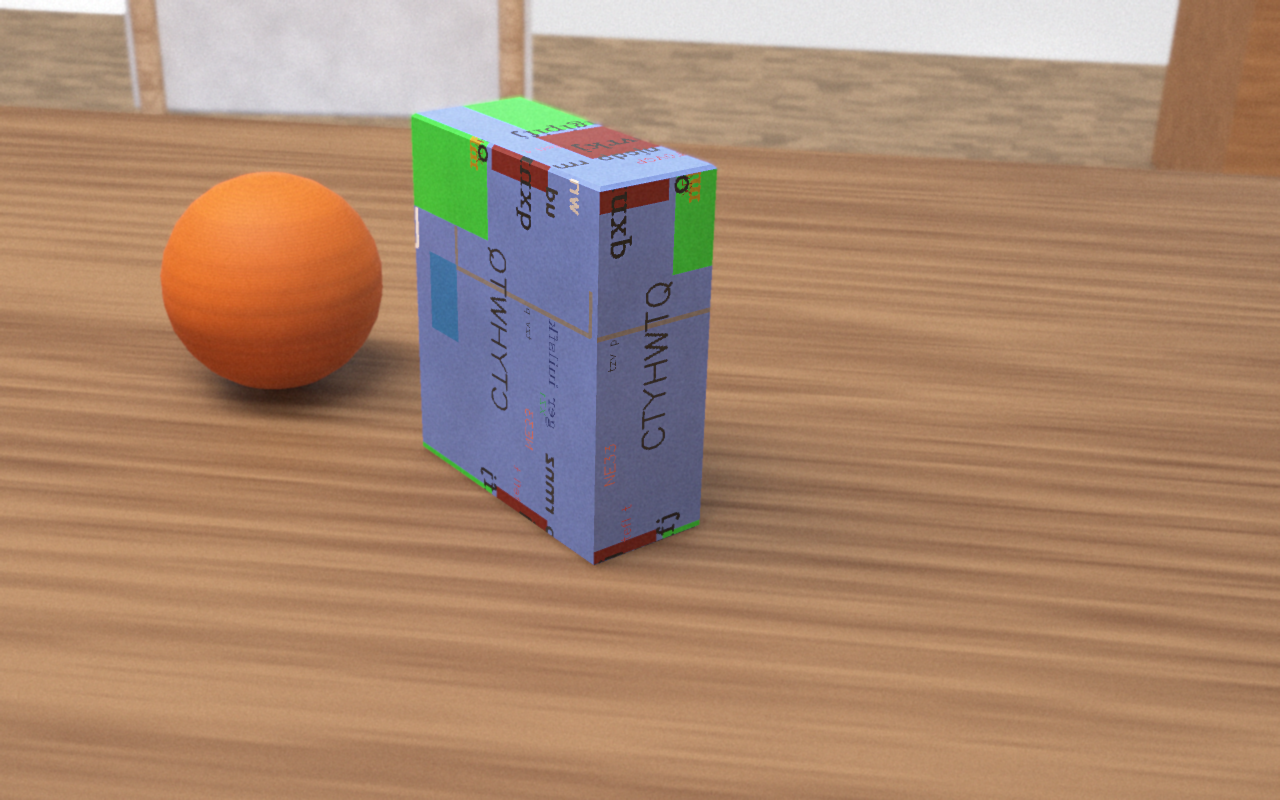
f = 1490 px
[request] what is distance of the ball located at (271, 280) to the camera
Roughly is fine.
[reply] Roughly 36 centimeters
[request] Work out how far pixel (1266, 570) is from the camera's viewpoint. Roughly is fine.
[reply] Roughly 33 centimeters
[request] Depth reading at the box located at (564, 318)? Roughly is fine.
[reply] Roughly 30 centimeters
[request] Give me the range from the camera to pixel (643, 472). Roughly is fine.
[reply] Roughly 32 centimeters
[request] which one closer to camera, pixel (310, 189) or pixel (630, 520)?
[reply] Pixel (630, 520)
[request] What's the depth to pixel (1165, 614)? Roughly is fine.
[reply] Roughly 31 centimeters
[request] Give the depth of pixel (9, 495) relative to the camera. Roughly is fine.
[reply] Roughly 34 centimeters
